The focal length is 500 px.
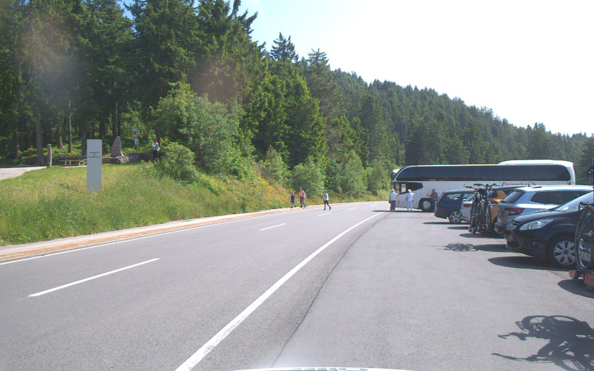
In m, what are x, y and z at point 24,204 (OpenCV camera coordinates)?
(-9.19, 0.71, 16.59)

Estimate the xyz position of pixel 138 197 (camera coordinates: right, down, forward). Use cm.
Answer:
(-795, 69, 2422)

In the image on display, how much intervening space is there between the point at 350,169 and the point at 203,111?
148 ft

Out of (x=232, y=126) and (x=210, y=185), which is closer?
(x=210, y=185)

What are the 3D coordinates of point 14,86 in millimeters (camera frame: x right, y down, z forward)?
(-26607, -8479, 46222)

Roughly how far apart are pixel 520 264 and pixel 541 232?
72cm

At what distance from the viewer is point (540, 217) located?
993 centimetres

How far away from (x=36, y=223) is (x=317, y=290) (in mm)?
12882

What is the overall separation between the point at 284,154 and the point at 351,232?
46.1 metres

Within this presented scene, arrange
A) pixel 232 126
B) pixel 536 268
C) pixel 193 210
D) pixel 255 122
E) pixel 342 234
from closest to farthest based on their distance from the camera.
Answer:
pixel 536 268, pixel 342 234, pixel 193 210, pixel 232 126, pixel 255 122

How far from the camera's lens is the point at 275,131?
64.8m

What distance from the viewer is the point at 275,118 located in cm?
6459

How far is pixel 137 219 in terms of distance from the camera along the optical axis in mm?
22788

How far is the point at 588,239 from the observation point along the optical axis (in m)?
5.70

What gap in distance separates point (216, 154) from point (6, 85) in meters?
23.4

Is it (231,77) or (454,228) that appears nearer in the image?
(454,228)

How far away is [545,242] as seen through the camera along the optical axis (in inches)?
382

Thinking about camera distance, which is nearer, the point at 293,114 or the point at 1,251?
the point at 1,251

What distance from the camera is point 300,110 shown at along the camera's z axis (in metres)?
67.4

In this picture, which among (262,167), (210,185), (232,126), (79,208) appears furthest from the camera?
(262,167)

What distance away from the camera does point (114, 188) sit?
24500mm

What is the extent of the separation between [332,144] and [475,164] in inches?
1677

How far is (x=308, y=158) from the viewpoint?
6327 cm
